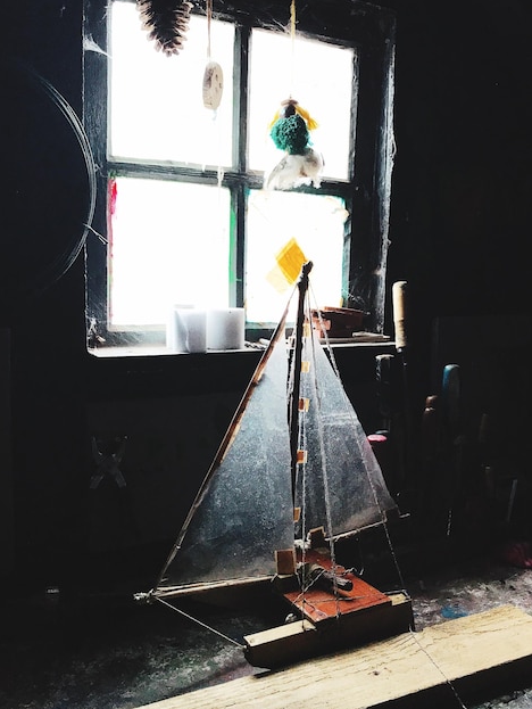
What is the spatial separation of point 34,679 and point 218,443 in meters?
0.92

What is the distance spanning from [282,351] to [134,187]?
0.98 m

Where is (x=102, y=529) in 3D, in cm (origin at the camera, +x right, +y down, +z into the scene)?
(-54, 58, 209)

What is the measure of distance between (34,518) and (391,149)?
193 centimetres

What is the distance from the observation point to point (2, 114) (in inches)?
72.8

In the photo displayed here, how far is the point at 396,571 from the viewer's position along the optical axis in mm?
2218

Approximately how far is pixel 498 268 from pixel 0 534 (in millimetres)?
2269

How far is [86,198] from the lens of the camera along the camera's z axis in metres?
1.95

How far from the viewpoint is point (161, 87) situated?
2.23 metres

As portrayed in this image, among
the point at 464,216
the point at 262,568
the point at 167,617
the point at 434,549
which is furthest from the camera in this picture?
the point at 464,216

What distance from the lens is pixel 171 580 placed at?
5.09 ft

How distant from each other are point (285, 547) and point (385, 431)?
774mm

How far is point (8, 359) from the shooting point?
1.91 m

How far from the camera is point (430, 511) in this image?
234 cm

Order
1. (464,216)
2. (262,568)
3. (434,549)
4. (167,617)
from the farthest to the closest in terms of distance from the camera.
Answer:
(464,216)
(434,549)
(167,617)
(262,568)

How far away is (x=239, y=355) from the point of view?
7.38 feet

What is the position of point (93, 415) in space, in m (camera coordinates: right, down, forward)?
(-0.56, 0.20, 2.05)

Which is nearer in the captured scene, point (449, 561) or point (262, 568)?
point (262, 568)

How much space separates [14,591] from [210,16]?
6.66 ft

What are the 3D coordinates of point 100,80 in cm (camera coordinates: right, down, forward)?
(-55, -92, 210)

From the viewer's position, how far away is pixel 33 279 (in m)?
1.90

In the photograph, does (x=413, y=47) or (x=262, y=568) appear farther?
(x=413, y=47)

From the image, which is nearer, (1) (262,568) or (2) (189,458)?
(1) (262,568)
